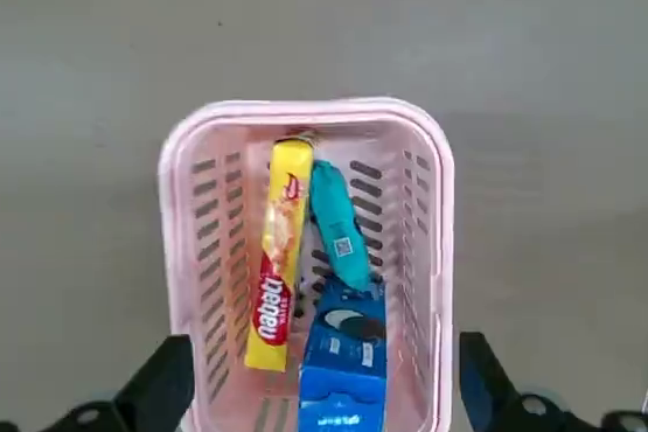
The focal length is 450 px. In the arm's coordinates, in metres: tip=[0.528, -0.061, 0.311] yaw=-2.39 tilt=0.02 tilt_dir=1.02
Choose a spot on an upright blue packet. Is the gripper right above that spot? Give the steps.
Upright blue packet: pixel (341, 373)
Spot straight below the gripper: (352, 202)
Gap right in the image ≈ -0.004 m
Gap up in the image ≈ -0.091 m
Image right, in the arm's axes = (cos(yaw), sin(yaw)) = (cos(-2.39), sin(-2.39)) = (-0.731, -0.683)
Image up, in the arm's axes = (-sin(yaw), cos(yaw)) = (0.683, -0.731)
Move = gap right · image right + gap up · image up = -0.004 · (-0.731, -0.683) + (-0.091) · (0.683, -0.731) = (-0.059, 0.069) m
New position = tip + move = (0.528, -0.061) + (-0.059, 0.069) = (0.469, 0.008) m
Length of the move = √((-0.059)² + 0.069²) = 0.091 m
Lined up (within 0.02 m)? 0.091 ≥ 0.02, so no
